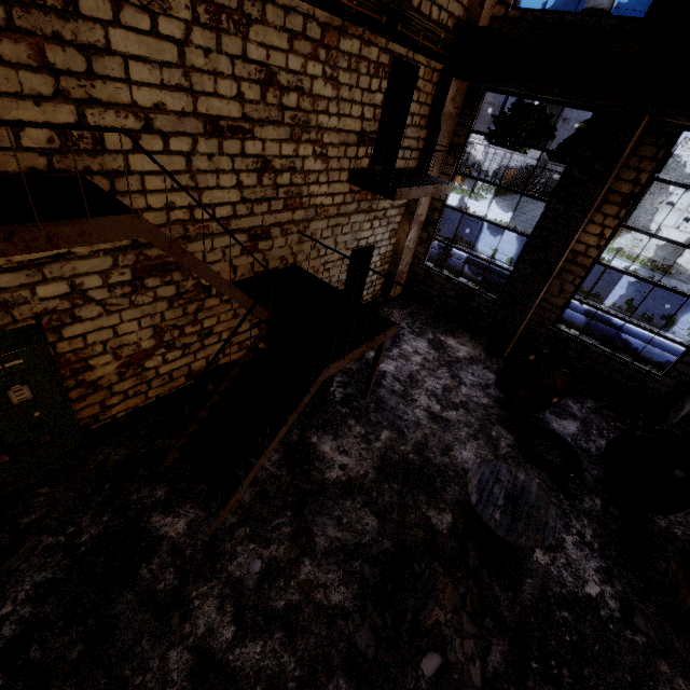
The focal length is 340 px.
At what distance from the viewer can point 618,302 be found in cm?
1828

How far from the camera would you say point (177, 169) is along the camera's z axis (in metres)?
5.16

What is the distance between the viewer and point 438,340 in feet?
36.3

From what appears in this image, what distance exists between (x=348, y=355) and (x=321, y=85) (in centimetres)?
497

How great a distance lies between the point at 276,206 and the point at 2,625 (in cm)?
726

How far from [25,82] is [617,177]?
1079 centimetres

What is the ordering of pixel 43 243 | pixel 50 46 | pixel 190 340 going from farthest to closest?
pixel 190 340, pixel 50 46, pixel 43 243

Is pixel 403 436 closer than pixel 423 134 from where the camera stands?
Yes

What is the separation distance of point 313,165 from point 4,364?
6.04 metres

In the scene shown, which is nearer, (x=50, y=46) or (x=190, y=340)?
(x=50, y=46)

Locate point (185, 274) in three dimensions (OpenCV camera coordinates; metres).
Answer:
(-2.84, -1.26, 6.17)

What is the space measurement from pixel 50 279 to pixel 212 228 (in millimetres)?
2494

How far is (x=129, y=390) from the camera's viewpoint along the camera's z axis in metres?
6.52

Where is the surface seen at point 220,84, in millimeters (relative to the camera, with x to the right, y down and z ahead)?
(-1812, -3788, 5020)

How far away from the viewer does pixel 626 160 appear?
311 inches

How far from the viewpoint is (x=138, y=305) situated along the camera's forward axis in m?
5.79

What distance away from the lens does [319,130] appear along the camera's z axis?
6.81 meters

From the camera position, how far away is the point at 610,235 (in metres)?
8.59

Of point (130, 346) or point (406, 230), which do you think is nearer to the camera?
point (130, 346)

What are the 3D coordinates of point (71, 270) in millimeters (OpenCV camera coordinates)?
(-3785, -1038, 4777)

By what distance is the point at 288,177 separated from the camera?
268 inches

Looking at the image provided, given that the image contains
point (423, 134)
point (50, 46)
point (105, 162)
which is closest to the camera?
point (50, 46)

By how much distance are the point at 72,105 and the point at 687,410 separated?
12848 millimetres
